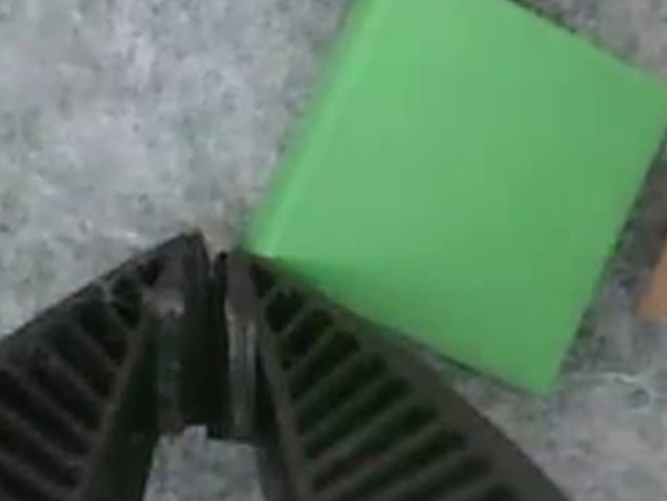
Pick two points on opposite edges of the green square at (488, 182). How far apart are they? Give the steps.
Actual size ≈ 3.5 cm
Opposite edges: (314, 100), (614, 241)
Size in the image = √((614 − 314)² + (241 − 100)²) = 331 px
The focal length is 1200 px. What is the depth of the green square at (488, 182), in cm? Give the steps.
Depth = focal length × actual size / size in the image = 1200 × 3.5 / 331 = 12.7 cm
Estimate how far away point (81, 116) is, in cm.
12.3
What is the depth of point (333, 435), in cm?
10.0
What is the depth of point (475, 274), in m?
0.124
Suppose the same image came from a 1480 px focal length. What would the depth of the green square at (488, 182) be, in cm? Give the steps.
Depth = focal length × actual size / size in the image = 1480 × 3.5 / 331 = 15.6 cm
